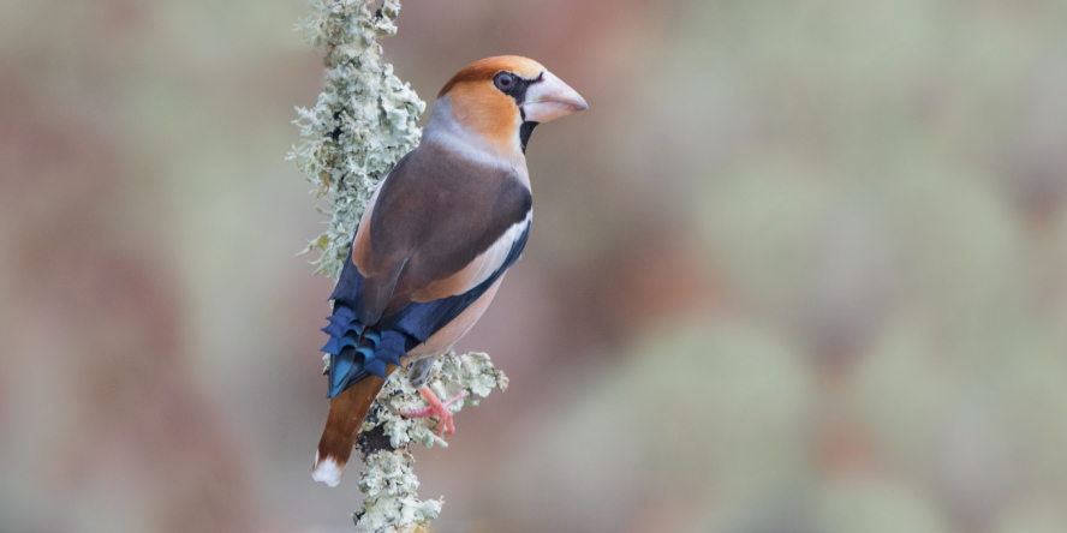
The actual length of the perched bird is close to 168 mm.
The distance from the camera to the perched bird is 389 mm.
